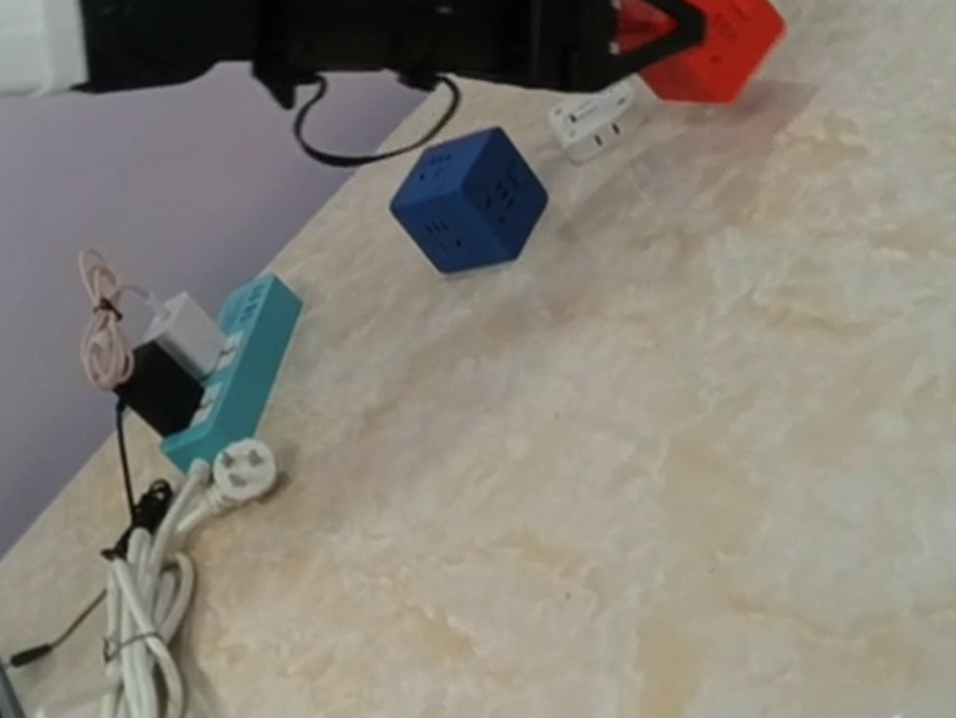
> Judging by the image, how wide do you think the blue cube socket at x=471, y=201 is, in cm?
It's about 8cm across.
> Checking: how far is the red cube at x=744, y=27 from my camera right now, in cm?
Approximately 50cm.
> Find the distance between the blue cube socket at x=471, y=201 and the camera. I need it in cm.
The depth is 57cm.
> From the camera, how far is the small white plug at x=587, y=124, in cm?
Roughly 63cm from the viewpoint.
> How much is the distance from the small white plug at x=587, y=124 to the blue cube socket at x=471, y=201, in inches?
Close to 4in.
